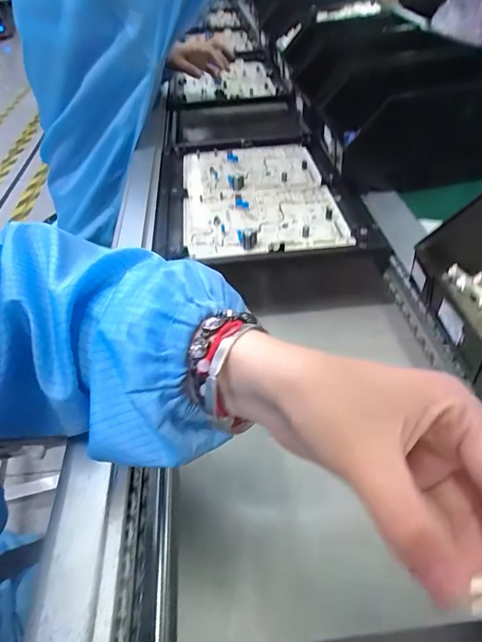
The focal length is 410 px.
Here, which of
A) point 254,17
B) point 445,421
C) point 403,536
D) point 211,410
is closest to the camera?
point 403,536

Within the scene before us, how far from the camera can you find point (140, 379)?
20.6 cm

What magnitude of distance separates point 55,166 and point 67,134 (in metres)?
0.08

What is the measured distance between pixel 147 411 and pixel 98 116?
25.28 inches

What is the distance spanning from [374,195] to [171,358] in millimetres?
431

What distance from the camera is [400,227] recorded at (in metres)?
0.53

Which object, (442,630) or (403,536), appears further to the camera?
(442,630)

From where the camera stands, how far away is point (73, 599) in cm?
22.5

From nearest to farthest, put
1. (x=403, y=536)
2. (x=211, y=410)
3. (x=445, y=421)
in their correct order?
(x=403, y=536) → (x=445, y=421) → (x=211, y=410)

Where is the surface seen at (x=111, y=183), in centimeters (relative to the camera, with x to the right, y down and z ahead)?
(-22.5, -23.9, 71.0)

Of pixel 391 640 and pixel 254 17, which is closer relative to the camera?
pixel 391 640

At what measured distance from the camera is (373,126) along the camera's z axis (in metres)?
0.46

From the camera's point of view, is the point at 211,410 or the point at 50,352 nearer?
the point at 211,410

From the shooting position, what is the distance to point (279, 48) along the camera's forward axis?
2.896 feet

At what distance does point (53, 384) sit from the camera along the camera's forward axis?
25.6cm

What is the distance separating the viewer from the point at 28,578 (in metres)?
0.37

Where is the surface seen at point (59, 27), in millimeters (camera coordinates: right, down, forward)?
(-248, -403, 559)

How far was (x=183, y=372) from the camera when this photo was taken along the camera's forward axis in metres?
0.21

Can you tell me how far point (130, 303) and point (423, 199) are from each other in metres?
0.48

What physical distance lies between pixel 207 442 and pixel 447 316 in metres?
0.20

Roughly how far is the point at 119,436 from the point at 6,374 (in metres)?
0.09

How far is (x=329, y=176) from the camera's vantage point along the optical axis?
0.57m

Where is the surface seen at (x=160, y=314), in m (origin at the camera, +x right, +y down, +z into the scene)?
(-0.042, -0.003, 0.212)
